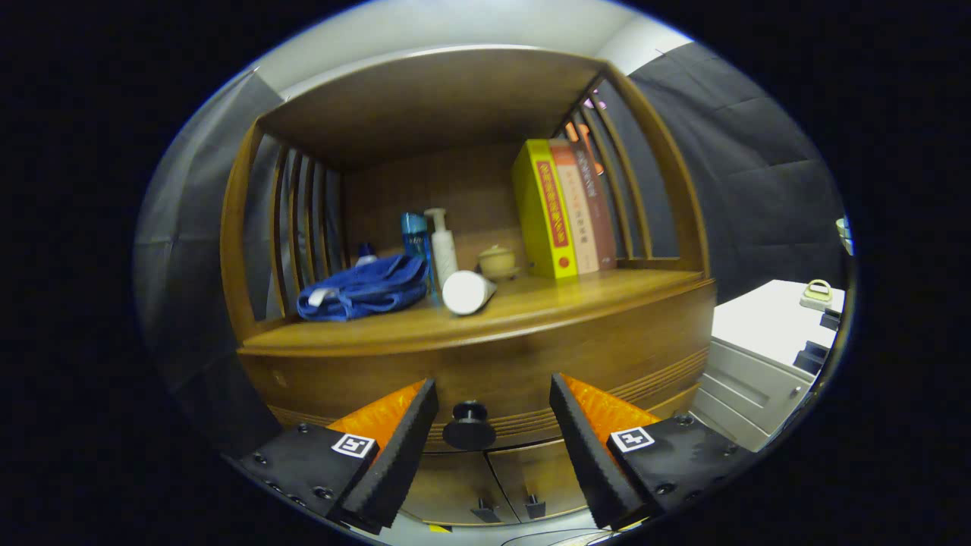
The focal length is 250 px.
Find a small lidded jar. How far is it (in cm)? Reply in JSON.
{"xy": [498, 261], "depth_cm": 47.5}
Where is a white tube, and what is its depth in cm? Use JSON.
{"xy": [467, 292], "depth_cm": 21.5}
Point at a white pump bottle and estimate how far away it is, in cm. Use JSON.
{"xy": [443, 243], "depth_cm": 49.8}
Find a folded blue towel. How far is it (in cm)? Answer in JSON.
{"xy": [364, 287], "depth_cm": 28.8}
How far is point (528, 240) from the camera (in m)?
0.51
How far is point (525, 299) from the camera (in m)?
0.27
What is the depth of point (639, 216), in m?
0.31
